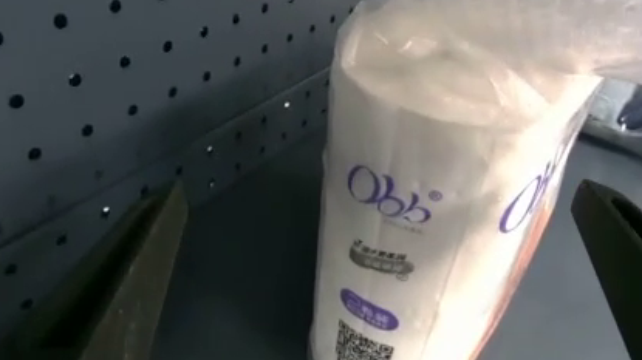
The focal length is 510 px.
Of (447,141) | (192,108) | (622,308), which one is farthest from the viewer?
(192,108)

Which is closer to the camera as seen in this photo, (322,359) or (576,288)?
(322,359)

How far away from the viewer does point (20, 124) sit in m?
0.210

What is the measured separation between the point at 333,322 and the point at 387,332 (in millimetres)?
27

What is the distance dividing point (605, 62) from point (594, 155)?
1.004ft

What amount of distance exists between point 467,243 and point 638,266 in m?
0.060

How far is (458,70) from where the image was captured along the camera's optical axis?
136mm

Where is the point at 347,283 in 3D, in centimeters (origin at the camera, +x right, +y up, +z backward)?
(1.0, -3.9, -18.6)

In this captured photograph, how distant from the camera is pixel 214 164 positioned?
32.6 centimetres

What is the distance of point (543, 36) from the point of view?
14.2cm

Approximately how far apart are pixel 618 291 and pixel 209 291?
218 millimetres

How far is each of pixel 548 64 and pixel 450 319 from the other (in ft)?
0.303

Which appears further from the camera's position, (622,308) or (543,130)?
(543,130)

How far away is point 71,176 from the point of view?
0.780 ft

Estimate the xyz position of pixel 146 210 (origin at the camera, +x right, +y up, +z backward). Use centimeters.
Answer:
(-3.9, -0.7, -11.5)

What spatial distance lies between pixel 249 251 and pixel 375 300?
0.454ft

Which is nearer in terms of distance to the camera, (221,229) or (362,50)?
(362,50)

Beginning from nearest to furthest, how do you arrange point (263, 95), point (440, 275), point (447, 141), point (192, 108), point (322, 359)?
point (447, 141) → point (440, 275) → point (322, 359) → point (192, 108) → point (263, 95)

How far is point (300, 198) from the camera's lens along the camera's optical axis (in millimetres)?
345

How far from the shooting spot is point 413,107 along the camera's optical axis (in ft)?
0.443

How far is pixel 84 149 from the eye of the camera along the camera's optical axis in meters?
0.239

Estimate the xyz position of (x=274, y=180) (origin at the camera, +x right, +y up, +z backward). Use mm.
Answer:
(-32, -1, -359)

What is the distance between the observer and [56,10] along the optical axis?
8.19 inches
